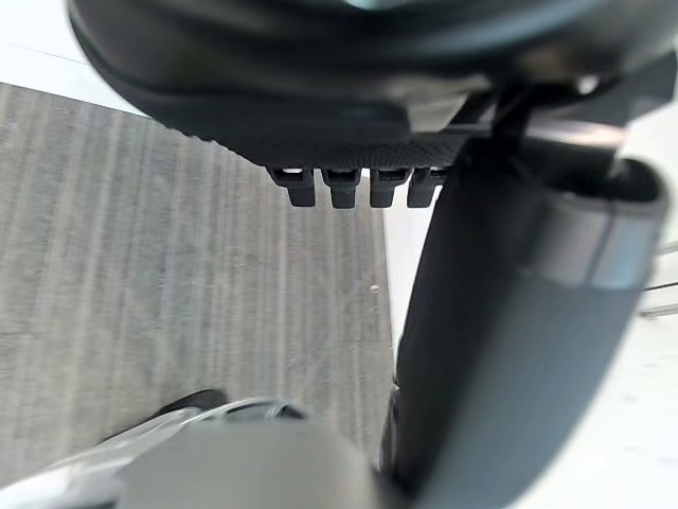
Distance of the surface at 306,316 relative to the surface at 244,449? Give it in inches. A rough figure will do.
It's about 23 inches.

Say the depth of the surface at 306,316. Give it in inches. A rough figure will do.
About 27 inches from the camera.

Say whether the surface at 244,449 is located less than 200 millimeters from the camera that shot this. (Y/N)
Y

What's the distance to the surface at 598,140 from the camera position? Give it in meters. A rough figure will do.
Somewhere near 0.04 meters.

